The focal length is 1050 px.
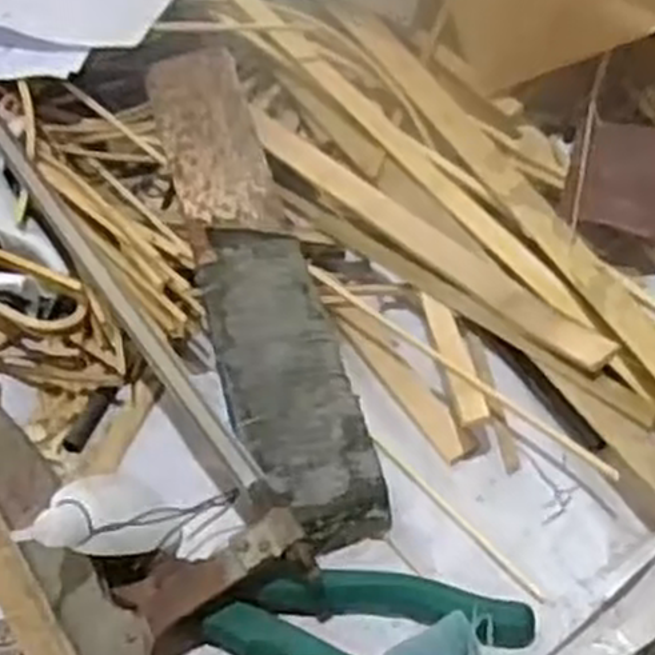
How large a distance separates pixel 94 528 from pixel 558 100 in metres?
0.372

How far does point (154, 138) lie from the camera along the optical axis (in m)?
0.602

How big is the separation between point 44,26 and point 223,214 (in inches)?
6.66

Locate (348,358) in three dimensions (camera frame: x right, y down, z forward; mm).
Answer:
(11, 16, 515)

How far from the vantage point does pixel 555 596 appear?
41.8 centimetres

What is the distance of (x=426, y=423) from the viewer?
1.610 feet

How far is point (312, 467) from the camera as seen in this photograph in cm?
45.2

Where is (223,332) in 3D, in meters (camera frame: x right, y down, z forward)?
(-0.048, 0.004, 0.507)

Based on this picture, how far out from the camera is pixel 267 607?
42.8 cm

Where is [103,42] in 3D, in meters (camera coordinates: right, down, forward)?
(-0.124, -0.156, 0.638)

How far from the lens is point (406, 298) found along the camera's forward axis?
1.743 ft

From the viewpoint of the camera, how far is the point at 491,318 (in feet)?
1.599

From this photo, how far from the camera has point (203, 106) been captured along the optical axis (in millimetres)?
607

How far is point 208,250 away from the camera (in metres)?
0.549
